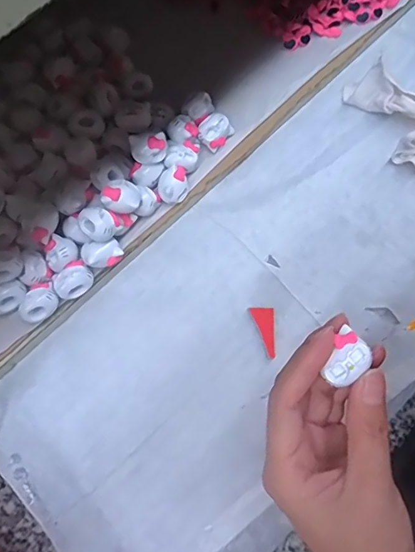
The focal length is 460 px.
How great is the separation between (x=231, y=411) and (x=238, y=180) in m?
0.167

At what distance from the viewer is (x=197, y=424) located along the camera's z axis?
30.6 centimetres

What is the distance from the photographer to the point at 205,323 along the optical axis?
0.321 metres

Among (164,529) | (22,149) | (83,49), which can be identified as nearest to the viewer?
(164,529)

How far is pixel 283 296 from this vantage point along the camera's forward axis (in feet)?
1.052

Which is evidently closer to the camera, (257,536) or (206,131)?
(257,536)

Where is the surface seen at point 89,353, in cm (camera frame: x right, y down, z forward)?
(-8.1, 5.3, 32.4)

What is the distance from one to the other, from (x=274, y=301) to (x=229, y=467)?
4.31 inches

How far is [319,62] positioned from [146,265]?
0.698 feet

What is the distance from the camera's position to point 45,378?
1.058ft

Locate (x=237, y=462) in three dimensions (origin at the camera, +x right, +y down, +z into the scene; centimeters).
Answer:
(1.9, 11.6, 29.9)

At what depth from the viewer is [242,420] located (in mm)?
305

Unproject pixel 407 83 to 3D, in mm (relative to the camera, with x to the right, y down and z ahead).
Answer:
(166, -160, 365)

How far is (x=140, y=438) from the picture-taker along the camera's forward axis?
0.307 metres

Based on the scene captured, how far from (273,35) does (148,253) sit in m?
0.212

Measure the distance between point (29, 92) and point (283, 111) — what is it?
7.65 inches

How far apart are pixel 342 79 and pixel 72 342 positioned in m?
0.301

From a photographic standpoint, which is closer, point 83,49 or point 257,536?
point 257,536

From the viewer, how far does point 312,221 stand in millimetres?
337

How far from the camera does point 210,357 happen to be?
12.40 inches

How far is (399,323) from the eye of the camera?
1.023 feet

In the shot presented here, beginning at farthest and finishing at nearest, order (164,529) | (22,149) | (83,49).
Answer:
(83,49) → (22,149) → (164,529)

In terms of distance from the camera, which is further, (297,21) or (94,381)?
(297,21)
